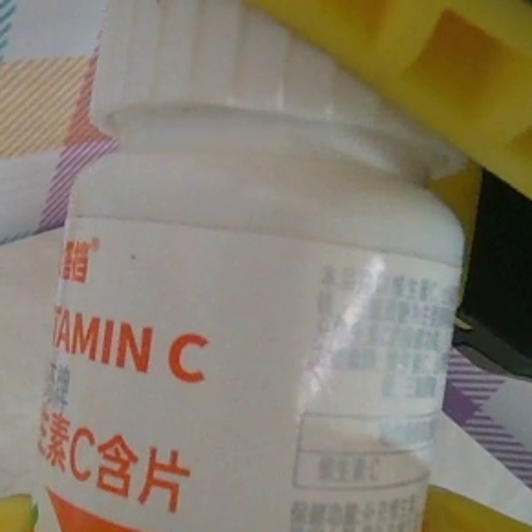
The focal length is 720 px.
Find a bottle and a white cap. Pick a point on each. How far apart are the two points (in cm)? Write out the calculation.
Bottle: at (253, 370), depth ~ 6.7 cm
White cap: at (236, 48), depth ~ 6.8 cm
Gap across the image ~ 3.1 cm
Depth gap = 6.8 - 6.7 = 0.1 cm
Distance = sqrt(gap across the image**2 + depth gap**2) = sqrt(3.1**2 + 0.1**2) = 3.1 cm
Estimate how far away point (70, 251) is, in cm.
7.9
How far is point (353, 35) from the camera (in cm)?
5.7
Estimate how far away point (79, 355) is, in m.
0.074
